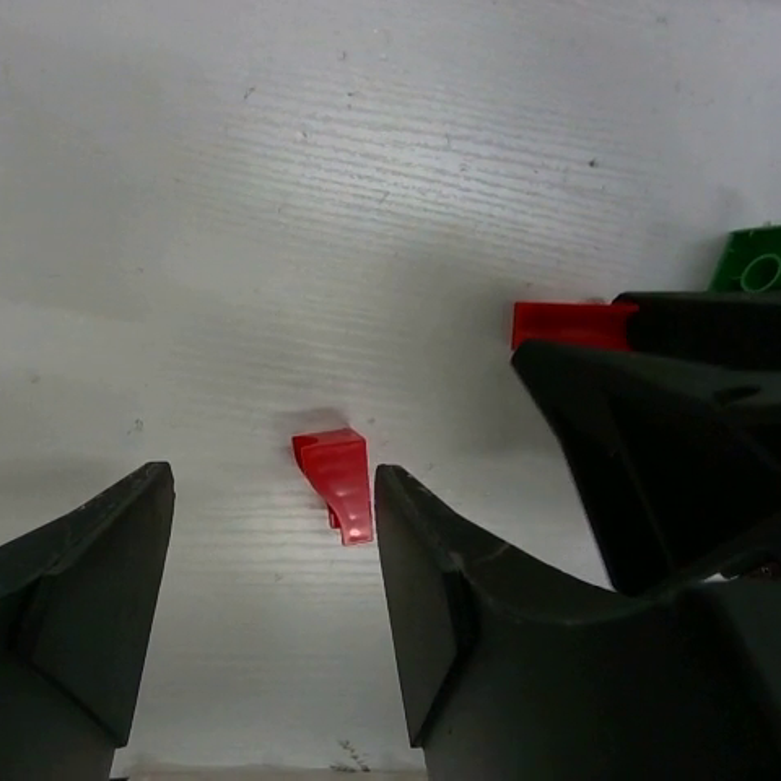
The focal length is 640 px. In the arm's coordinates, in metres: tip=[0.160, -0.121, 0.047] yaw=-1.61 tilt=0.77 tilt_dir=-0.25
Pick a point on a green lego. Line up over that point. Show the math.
Green lego: at (773, 256)
Spot straight below the gripper: (256, 433)
Gap right in the image ≈ 0.160 m
Gap up in the image ≈ 0.052 m
Image right, in the arm's axes = (cos(yaw), sin(yaw)) = (cos(-1.61), sin(-1.61)) = (-0.039, -0.999)
Image up, in the arm's axes = (-sin(yaw), cos(yaw)) = (0.999, -0.039)
Move = gap right × image right + gap up × image up = 0.160 × (-0.039, -0.999) + 0.052 × (0.999, -0.039) = (0.046, -0.162) m
New position = tip + move = (0.160, -0.121) + (0.046, -0.162) = (0.206, -0.283) m
Distance to move = √(0.046² + (-0.162)²) = 0.168 m
Lined up already (within 0.02 m)? 0.168 ≥ 0.02, so no
